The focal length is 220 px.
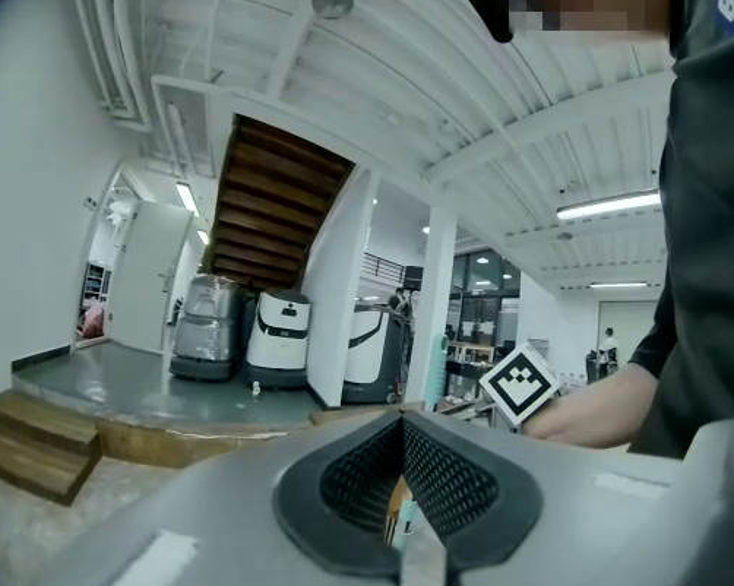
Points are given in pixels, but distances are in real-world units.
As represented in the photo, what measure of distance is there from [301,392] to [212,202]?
3.275 m

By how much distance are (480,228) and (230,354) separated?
3322 millimetres

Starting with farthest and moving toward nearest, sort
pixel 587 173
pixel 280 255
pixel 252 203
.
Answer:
pixel 280 255 → pixel 252 203 → pixel 587 173

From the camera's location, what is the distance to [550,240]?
98.38 inches

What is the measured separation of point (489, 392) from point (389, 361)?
2181 millimetres

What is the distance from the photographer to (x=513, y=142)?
1289 mm

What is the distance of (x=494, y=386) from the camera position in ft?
0.661

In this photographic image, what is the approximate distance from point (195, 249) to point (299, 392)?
3.126 metres

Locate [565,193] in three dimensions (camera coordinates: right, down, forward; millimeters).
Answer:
(2141, -1154, 1755)

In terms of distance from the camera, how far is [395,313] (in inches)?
94.69

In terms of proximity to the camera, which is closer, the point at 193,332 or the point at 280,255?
the point at 193,332

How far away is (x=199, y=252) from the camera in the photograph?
3423 mm

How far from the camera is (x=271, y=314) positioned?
2209 mm

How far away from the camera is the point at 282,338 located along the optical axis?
221.0 cm

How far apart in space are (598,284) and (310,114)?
5385 millimetres

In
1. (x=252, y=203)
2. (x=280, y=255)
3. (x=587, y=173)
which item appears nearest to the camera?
(x=587, y=173)

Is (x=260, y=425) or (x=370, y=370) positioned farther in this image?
(x=370, y=370)

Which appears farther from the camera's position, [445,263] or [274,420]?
[445,263]

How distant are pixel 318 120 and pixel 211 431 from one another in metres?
2.366

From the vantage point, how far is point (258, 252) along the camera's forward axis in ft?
9.631

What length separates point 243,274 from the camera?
9.951 ft

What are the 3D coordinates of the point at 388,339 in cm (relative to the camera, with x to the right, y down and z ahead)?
(22.1, 50.1, 231.0)

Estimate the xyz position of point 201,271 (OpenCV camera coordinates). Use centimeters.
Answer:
(-229.1, -31.7, 273.7)
